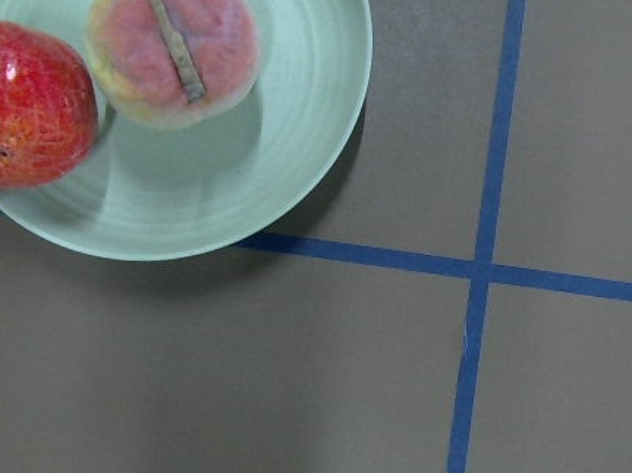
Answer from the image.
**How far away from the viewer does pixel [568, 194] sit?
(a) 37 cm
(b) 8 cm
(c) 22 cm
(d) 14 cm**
a

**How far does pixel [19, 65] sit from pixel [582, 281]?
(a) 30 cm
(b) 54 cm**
a

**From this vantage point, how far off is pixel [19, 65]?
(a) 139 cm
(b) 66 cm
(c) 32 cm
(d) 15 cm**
c

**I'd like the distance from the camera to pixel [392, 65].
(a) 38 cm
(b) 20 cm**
a

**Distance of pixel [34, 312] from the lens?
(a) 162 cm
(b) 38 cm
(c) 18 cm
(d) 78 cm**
b

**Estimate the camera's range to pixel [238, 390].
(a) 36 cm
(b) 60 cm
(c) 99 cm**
a

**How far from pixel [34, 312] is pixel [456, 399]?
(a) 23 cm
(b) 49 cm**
a

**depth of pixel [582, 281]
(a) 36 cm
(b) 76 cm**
a

